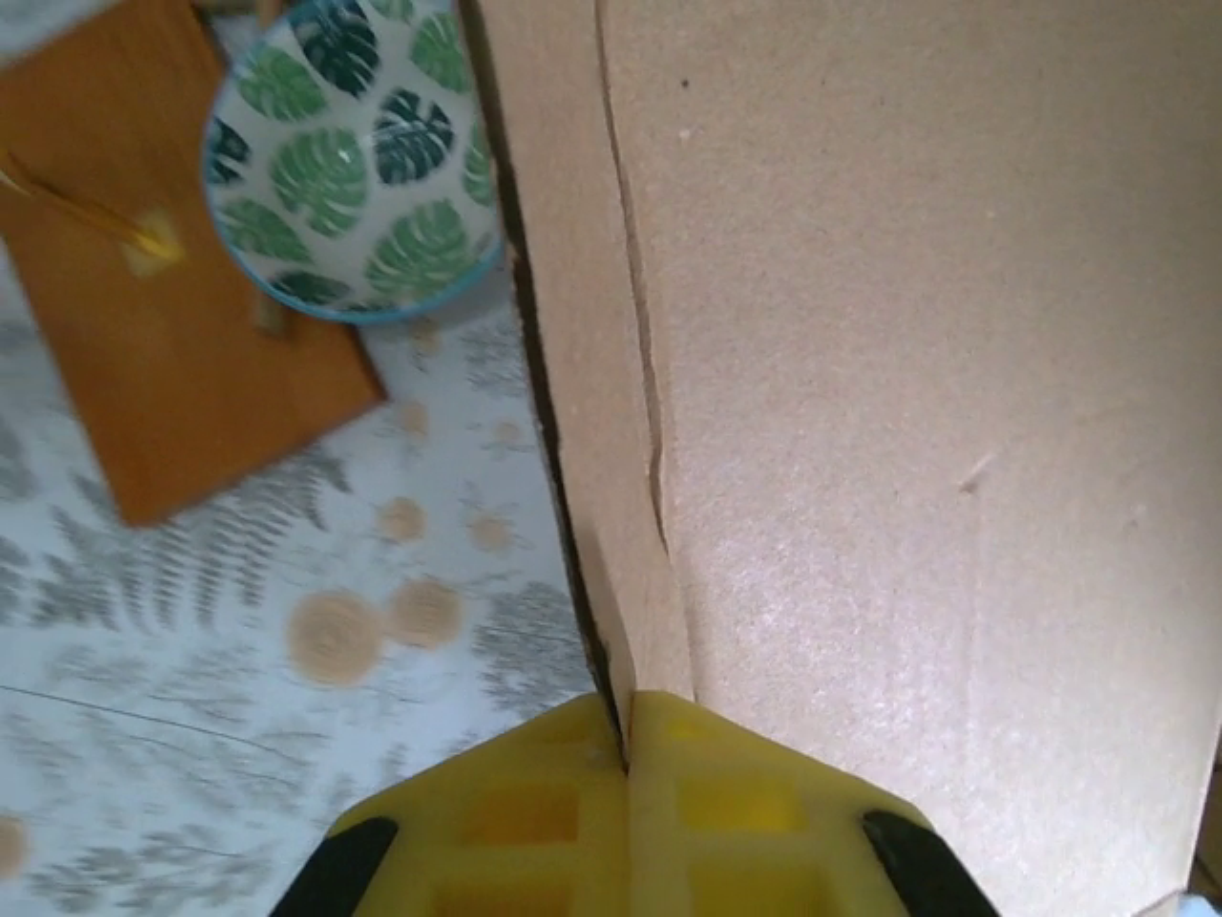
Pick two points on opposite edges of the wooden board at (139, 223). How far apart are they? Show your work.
Actual size ≈ 20.5 cm
Edges: (51, 45), (259, 467)
Size in the image = √((259 − 51)² + (467 − 45)²) = 470 px
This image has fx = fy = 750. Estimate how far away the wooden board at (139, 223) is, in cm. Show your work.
Distance from the camera = focal length × actual size / size in the image = 750 × 20.5 / 470 = 32.7 cm
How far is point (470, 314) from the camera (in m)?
0.31
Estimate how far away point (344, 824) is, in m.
0.06
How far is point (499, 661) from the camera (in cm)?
30.4
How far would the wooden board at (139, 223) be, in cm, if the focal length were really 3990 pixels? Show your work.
Distance from the camera = focal length × actual size / size in the image = 3990 × 20.5 / 470 = 174.0 cm
